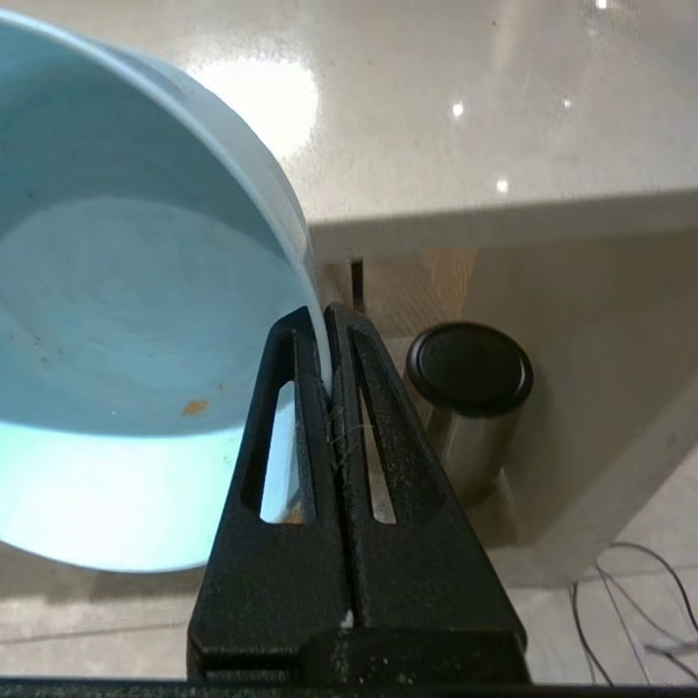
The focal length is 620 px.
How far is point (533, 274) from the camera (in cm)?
100.3
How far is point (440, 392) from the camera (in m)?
0.99
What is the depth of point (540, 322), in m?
1.00
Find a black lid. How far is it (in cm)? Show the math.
Location: (468, 366)
Edges: (409, 349), (531, 389)
Apparent size = √((531 - 409)² + (389 - 349)²) = 128 px
Actual size ≈ 20.0 cm
Distance = focal length × actual size / apparent size = 620 × 20.0 / 128 = 96.9 cm
